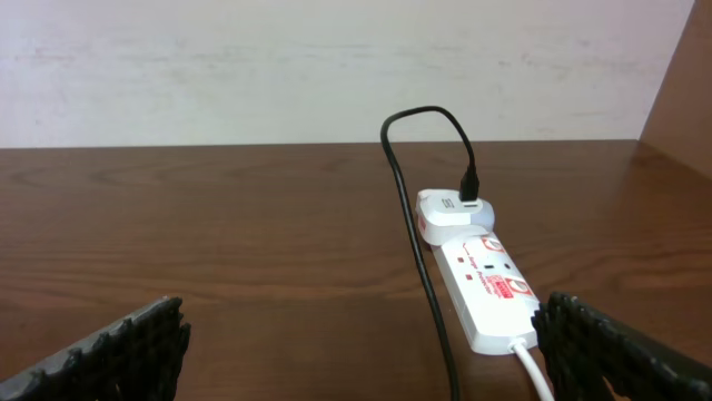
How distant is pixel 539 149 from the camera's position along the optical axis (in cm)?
60.0

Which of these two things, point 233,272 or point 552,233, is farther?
point 552,233

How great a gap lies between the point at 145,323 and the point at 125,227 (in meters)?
0.390

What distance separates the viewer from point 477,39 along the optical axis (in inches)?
21.50

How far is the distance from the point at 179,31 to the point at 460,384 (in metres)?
0.556

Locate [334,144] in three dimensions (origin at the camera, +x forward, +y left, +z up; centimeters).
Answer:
(61.2, 3.1, 9.2)

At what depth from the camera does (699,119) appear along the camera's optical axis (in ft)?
1.742

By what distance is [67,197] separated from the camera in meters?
0.469

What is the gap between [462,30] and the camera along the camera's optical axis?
0.538m

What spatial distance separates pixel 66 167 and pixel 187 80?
0.228 m

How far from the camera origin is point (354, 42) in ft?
1.769

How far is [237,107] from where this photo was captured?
22.71 inches

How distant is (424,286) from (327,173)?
0.249m

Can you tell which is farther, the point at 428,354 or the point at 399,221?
the point at 399,221

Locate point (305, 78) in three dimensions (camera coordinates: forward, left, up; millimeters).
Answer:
(561, 73, 187)

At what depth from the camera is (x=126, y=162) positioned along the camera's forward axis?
0.560m
